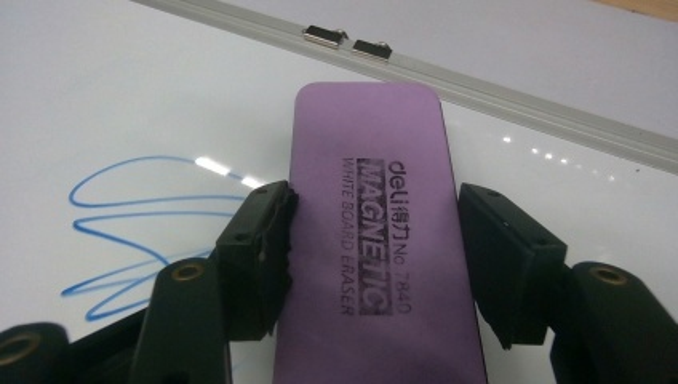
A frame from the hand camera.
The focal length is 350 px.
What distance is the spot at (x=253, y=106) from the camera at? Approximately 15.3 centimetres.
What's the 3D distance the spot at (x=309, y=144) to the spot at (x=203, y=85)? I get 9.0 centimetres.
i need the depth for the spot at (x=184, y=231) I'd estimate 12.7 centimetres.
I'd like the distance from the camera to the spot at (x=203, y=85). I'd say 15.8 centimetres.
Which of the spot at (x=309, y=144) and the spot at (x=24, y=186) is at the front, depth-wise? Looks like the spot at (x=309, y=144).
